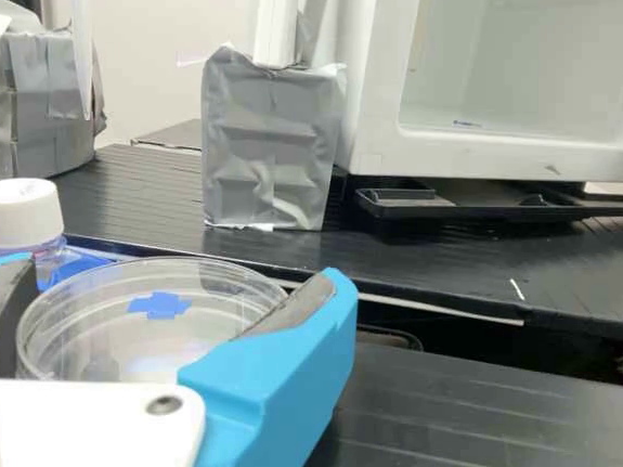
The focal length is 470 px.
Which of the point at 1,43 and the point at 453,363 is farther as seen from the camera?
the point at 1,43

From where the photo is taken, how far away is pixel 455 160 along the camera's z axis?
0.38 metres

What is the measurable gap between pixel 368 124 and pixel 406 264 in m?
0.11

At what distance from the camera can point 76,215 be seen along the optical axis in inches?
13.39

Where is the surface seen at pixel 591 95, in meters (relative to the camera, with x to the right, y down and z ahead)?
(0.288, -0.142, 0.488)

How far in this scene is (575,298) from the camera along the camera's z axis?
286mm

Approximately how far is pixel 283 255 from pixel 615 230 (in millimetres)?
311

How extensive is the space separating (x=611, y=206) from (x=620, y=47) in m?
0.17

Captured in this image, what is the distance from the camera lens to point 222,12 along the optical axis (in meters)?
1.03

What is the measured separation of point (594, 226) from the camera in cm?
42.5

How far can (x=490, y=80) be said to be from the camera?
0.62m

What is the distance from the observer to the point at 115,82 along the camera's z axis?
1.11m

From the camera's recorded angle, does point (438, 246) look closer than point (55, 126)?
Yes

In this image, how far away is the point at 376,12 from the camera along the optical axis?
1.034 feet

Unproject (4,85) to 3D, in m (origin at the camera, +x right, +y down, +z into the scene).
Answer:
(-0.218, -0.106, 0.344)

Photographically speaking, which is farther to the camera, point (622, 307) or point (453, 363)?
point (622, 307)

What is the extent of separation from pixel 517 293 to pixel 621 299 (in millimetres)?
66

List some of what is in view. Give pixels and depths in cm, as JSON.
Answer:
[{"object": "raised black shelf", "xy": [453, 261], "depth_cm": 32.1}]
